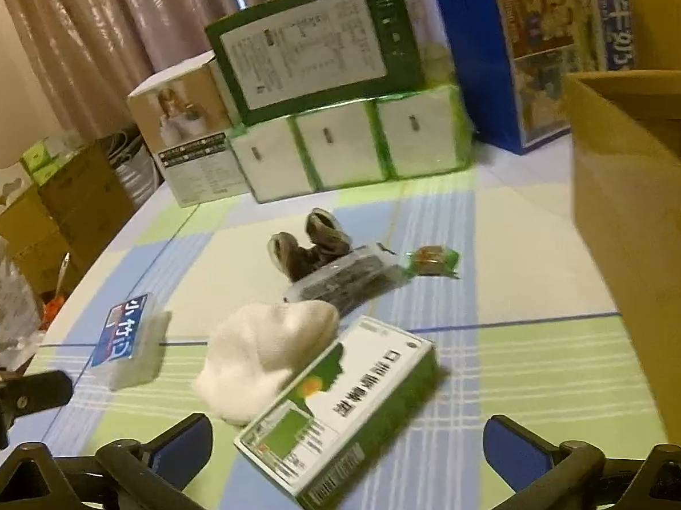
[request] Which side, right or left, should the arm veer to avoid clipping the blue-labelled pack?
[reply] right
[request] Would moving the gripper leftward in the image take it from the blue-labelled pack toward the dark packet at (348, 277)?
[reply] no
